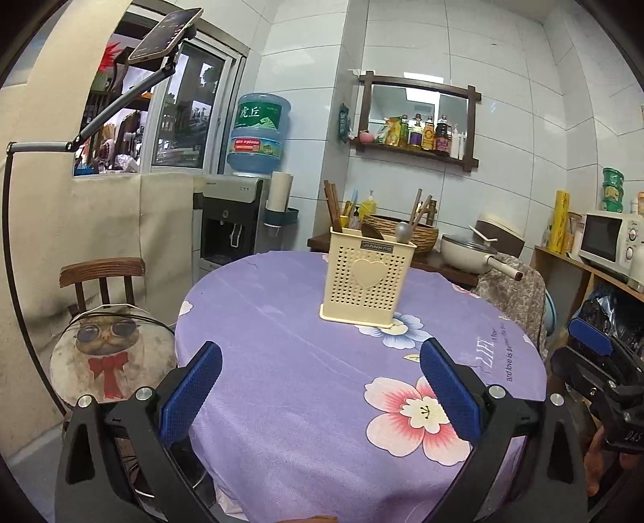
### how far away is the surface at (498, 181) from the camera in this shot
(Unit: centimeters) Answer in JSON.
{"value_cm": 111.9}

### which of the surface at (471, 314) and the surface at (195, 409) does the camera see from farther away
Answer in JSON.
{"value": "surface at (471, 314)"}

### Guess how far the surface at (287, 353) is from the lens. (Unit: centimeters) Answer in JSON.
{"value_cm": 32.0}

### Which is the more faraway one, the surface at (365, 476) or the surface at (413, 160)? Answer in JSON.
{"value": "surface at (413, 160)"}

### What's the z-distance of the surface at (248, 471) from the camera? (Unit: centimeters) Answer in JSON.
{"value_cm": 15.4}

